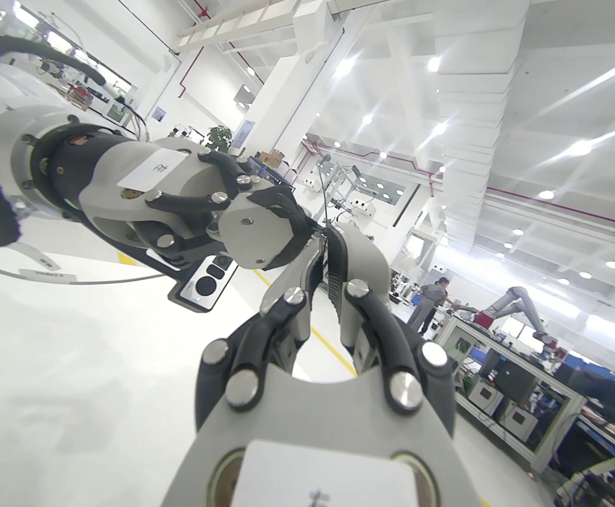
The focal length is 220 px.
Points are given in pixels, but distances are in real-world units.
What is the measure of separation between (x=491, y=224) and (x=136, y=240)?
767.7 centimetres

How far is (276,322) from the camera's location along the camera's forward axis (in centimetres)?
7.4

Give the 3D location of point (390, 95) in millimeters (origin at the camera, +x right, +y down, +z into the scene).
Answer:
(1513, -3300, 4979)

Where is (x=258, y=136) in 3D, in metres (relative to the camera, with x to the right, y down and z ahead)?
(-1.439, -2.137, 4.527)

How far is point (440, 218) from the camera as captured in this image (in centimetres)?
662.7

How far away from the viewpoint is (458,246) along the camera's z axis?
6.396 meters

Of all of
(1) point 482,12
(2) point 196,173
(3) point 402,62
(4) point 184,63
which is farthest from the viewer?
(4) point 184,63

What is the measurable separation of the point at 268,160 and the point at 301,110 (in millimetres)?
1432

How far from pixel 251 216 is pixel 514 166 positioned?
6.437 meters

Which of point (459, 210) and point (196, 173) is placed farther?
point (459, 210)

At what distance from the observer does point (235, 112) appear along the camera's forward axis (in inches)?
272.70

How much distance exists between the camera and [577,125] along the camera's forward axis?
11.717 ft

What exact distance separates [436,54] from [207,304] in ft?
17.704

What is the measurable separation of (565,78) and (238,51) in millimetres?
7354

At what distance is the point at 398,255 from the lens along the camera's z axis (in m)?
6.606

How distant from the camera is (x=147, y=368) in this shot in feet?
0.965

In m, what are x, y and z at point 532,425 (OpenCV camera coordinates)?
(2.050, 1.876, 2.118)

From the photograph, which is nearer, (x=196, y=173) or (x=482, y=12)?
(x=196, y=173)

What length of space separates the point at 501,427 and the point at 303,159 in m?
7.468

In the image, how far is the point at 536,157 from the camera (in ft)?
14.178

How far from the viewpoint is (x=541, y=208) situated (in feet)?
16.244

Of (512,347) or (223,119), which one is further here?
(223,119)

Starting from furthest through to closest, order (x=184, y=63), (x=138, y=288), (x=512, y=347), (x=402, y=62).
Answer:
(x=184, y=63) > (x=402, y=62) > (x=512, y=347) > (x=138, y=288)
